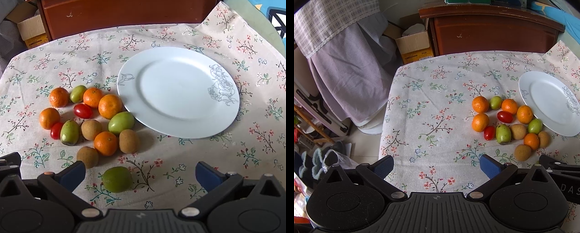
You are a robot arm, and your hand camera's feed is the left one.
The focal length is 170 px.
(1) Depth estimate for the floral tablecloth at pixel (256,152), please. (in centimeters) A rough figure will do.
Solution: roughly 21 cm
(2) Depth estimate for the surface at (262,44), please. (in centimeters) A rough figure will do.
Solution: roughly 25 cm
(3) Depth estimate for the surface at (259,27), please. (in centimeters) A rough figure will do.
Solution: roughly 25 cm
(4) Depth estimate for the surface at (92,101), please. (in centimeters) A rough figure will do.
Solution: roughly 23 cm
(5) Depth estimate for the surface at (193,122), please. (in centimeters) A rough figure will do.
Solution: roughly 23 cm
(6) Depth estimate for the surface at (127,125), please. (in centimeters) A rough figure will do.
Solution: roughly 21 cm
